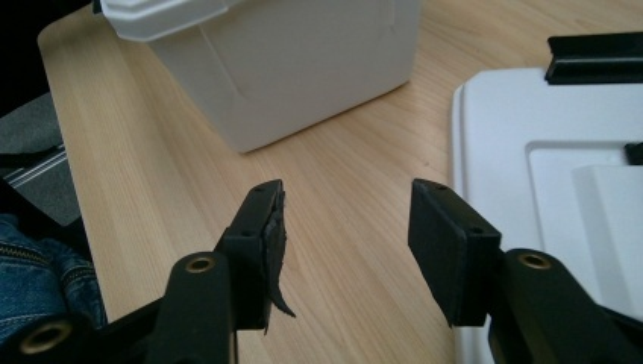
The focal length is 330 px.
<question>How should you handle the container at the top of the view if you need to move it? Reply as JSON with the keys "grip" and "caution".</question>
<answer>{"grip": "hold it firmly by the sides of its body, not just by the top", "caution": "keep it level and move it slowly, in case there is something inside"}</answer>
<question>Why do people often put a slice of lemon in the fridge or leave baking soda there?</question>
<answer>They do it to help reduce unpleasant smells.</answer>
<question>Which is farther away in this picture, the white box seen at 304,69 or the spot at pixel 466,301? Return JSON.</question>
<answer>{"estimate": "white box seen at 304,69"}</answer>
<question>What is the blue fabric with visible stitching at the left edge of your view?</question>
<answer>Denim, likely someone's jeans</answer>
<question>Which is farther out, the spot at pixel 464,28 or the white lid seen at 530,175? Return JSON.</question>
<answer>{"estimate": "spot at pixel 464,28"}</answer>
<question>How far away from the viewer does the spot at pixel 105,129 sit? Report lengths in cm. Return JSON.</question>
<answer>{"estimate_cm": 30.7}</answer>
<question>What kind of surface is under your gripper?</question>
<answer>A light wood-grain tabletop</answer>
